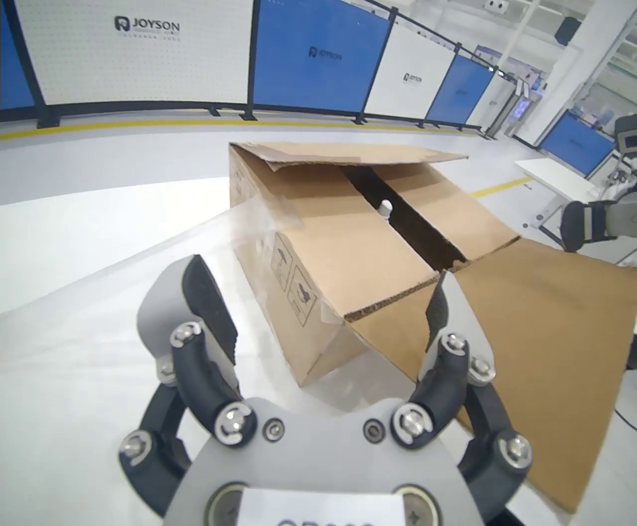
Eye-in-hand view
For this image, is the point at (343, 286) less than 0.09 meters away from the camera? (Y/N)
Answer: N
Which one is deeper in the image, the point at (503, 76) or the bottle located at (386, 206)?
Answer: the point at (503, 76)
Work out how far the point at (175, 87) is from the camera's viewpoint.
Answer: 1.785 meters
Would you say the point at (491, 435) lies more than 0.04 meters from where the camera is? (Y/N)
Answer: Y
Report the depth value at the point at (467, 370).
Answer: 0.075 meters
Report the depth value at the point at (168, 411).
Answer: 0.073 meters
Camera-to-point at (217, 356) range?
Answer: 0.081 meters
